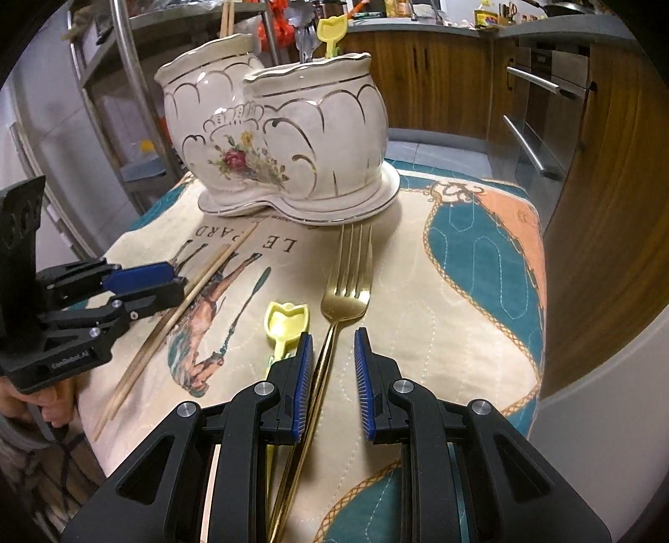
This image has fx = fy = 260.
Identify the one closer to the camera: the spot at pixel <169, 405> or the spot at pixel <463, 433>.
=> That would be the spot at pixel <463, 433>.
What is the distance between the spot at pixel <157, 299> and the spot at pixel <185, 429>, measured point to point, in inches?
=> roughly 4.3 inches
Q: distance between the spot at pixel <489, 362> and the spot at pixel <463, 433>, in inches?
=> 2.3 inches or so.
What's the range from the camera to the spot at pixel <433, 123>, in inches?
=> It's about 49.2 inches away.
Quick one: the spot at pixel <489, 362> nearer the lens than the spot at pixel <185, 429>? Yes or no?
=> no
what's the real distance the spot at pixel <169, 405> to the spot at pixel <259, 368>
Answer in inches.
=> ~2.5 inches
